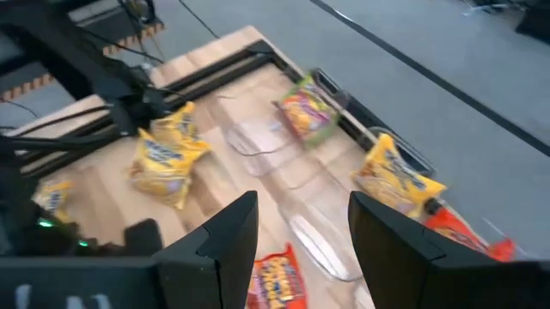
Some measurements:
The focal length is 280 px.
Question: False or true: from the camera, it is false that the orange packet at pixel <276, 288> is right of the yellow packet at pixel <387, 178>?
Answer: true

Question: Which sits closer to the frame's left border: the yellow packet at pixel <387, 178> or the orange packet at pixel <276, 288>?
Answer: the orange packet

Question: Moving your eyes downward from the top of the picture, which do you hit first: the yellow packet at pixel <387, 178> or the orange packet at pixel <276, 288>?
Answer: the yellow packet

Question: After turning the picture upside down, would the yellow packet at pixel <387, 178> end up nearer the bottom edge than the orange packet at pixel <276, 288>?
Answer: yes

